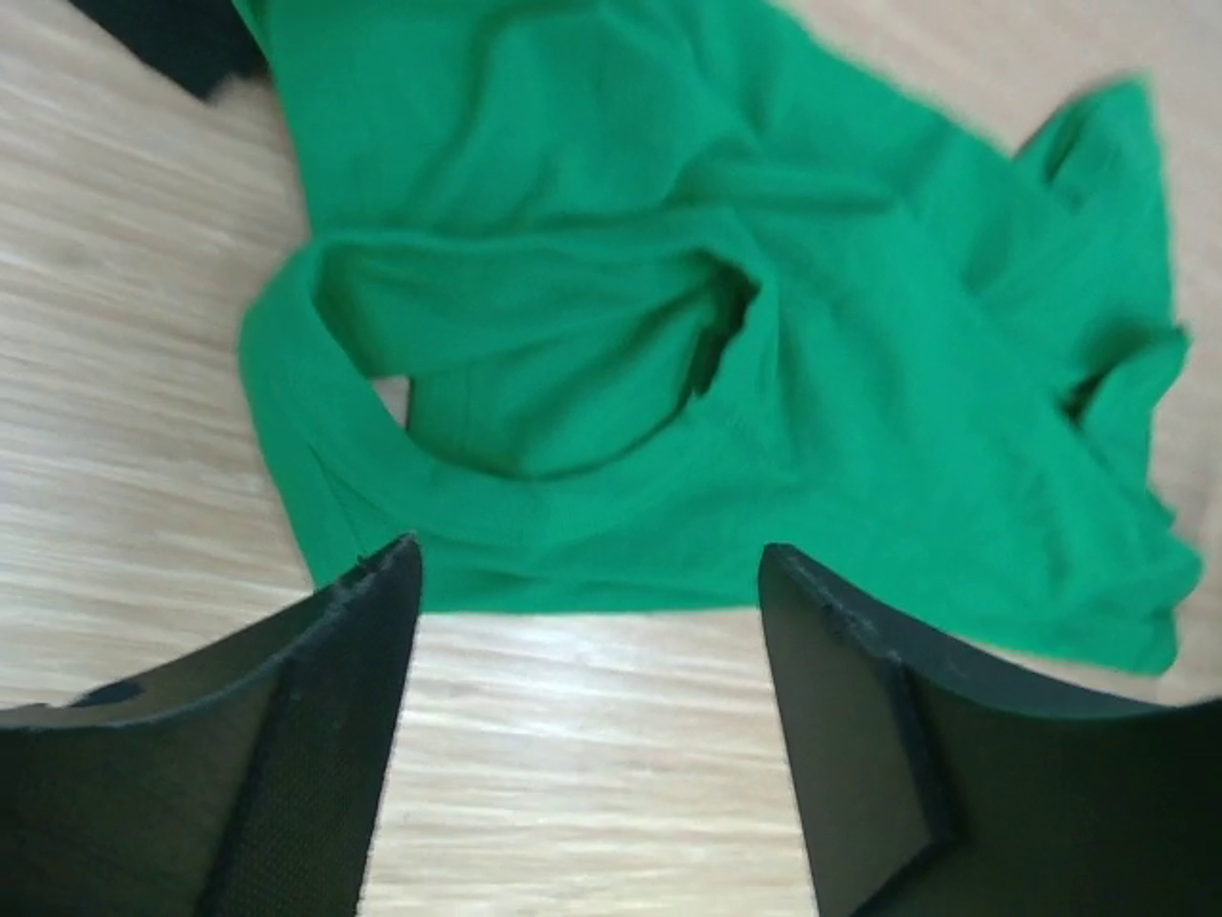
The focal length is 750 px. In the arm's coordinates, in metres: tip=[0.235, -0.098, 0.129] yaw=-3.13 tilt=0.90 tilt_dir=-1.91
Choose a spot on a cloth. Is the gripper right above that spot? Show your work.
Cloth: at (711, 300)
Where the gripper would land: (475, 507)
Gap right in the image ≈ 0.089 m
Gap up in the image ≈ 0.072 m
Image right, in the arm's axes = (cos(yaw), sin(yaw)) = (cos(-3.13), sin(-3.13)) = (-1.000, -0.012)
Image up, in the arm's axes = (-sin(yaw), cos(yaw)) = (0.012, -1.000)
Move = gap right × image right + gap up × image up = 0.089 × (-1.000, -0.012) + 0.072 × (0.012, -1.000) = (-0.088, -0.073) m
New position = tip + move = (0.235, -0.098) + (-0.088, -0.073) = (0.147, -0.171) m
Distance to move = √((-0.088)² + (-0.073)²) = 0.114 m
Lined up (within 0.02 m)? 0.114 ≥ 0.02, so no
